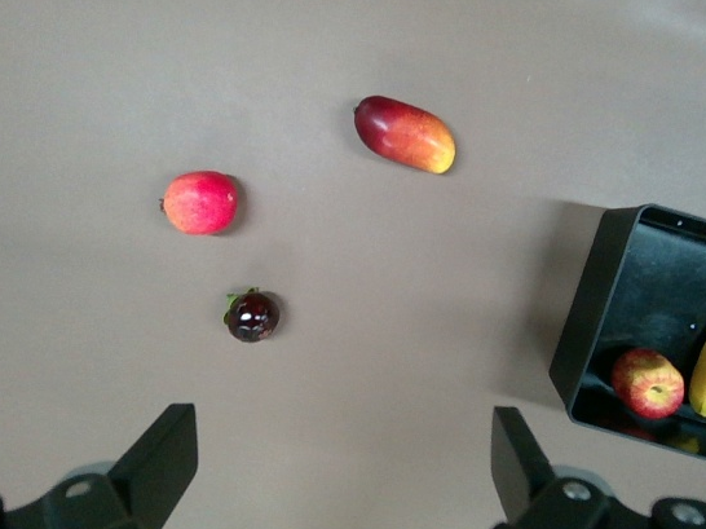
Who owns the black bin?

The photo can't show that.

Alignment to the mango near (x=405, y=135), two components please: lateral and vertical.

1.7 inches to the right, 5.7 inches up

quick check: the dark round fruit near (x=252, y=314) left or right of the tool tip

Left

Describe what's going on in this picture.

Three fruits lie spread out on a plain grey surface: a red and yellow one, a pinkish-red one and a small dark one with green leaves. A black bin at the right holds a red apple and part of something yellow. Two dark gripper fingers reach in from the bottom of the view.

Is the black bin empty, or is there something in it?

The black bin has fruit in it.

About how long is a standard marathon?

About 42 kilometres

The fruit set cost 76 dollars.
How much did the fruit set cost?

76 dollars

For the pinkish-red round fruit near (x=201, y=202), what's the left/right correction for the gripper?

7.1 inches to the left

